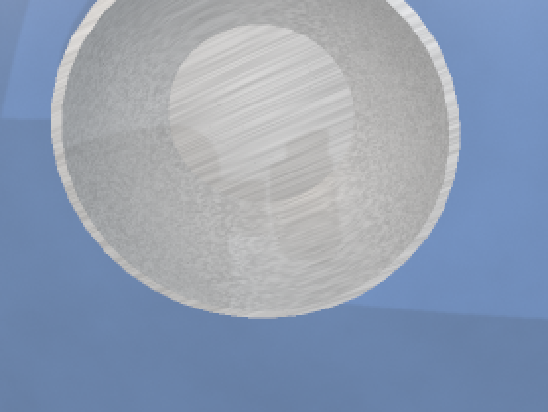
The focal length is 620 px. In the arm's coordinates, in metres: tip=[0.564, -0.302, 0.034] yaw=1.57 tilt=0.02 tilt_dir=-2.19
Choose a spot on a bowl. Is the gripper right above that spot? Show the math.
Bowl: at (255, 127)
Going straight down, the gripper lands at: (263, 109)
Offset right in the image ≈ -0.003 m
Offset up in the image ≈ -0.006 m
Image right, in the arm's axes = (cos(yaw), sin(yaw)) = (cos(1.57), sin(1.57)) = (0.001, 1.000)
Image up, in the arm's axes = (-sin(yaw), cos(yaw)) = (-1.000, 0.001)
Move = offset right * image right + offset up * image up = -0.003 * (0.001, 1.000) + (-0.006) * (-1.000, 0.001) = (0.006, -0.003) m
New position = tip + move = (0.564, -0.302) + (0.006, -0.003) = (0.570, -0.305) m
Length of the move = sqrt(0.006^2 + (-0.003)^2) = 0.007 m
Lined up (within 0.02 m)? 0.007 < 0.02, so yes
